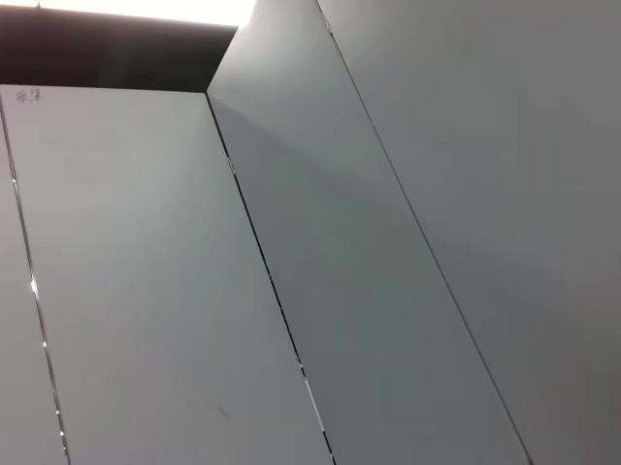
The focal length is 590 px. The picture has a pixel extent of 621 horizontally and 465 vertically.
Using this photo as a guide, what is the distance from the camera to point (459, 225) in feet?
2.483

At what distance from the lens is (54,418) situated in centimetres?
83.7

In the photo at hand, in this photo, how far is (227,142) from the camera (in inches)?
49.66

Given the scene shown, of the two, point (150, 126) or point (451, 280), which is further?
point (150, 126)

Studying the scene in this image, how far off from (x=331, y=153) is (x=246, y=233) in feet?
0.931

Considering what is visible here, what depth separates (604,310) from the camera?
605 mm

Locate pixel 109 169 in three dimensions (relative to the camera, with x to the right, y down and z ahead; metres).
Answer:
(-0.384, -0.120, 1.092)

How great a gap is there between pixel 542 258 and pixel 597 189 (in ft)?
0.317

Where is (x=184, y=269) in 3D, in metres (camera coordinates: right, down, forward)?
(-0.237, 0.064, 1.053)

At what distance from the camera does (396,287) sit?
0.853 metres

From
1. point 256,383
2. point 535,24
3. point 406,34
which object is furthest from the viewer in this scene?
point 256,383

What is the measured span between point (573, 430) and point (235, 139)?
85.4 centimetres

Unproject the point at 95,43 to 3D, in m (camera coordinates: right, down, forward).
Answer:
(-0.859, -0.743, 2.302)

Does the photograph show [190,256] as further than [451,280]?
Yes

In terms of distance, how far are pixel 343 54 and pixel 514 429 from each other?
60.0 centimetres

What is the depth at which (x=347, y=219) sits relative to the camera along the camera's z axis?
3.077ft

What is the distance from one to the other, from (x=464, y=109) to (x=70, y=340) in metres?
0.663

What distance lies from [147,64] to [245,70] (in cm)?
138.3

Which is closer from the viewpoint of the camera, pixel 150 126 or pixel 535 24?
pixel 535 24

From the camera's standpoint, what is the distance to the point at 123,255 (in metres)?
1.013

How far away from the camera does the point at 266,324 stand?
1068mm

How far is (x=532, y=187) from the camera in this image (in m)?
0.669

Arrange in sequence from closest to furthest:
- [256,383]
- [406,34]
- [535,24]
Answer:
[535,24], [406,34], [256,383]
